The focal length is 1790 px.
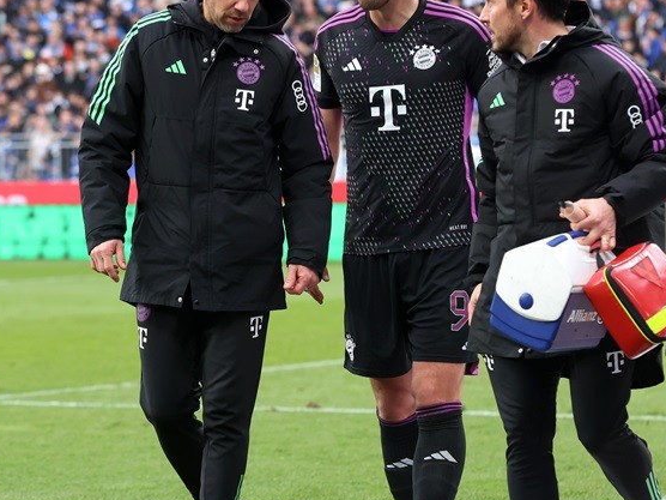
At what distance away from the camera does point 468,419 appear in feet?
34.7

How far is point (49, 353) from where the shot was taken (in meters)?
14.9

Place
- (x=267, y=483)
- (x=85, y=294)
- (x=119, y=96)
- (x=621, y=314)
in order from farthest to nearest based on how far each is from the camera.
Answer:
(x=85, y=294)
(x=267, y=483)
(x=119, y=96)
(x=621, y=314)

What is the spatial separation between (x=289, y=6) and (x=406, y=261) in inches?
38.2

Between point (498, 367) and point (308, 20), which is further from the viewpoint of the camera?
point (308, 20)

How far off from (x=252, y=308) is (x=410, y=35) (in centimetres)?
115

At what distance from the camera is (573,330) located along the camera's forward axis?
5.14 meters

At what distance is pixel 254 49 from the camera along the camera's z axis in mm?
5988

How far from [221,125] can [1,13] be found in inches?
1248

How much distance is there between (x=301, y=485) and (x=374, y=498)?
526 mm

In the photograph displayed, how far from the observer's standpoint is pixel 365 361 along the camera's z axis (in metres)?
6.24

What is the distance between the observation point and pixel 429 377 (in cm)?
613

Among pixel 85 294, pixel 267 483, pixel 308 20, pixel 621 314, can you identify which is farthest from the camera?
pixel 308 20

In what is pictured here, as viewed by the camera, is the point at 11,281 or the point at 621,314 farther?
the point at 11,281

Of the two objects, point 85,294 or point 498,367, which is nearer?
point 498,367

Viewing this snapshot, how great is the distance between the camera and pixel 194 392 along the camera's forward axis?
6.01 metres

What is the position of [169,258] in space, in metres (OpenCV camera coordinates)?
(-0.54, 0.03, 5.87)

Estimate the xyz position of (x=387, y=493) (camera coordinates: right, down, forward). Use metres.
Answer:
(0.24, 1.07, 7.88)

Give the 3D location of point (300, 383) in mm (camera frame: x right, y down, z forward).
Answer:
(-230, 929, 12522)

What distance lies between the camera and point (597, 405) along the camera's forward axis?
5226mm

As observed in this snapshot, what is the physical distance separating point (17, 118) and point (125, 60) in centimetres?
2802

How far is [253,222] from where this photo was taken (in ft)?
19.4

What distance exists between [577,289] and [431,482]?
48.4 inches
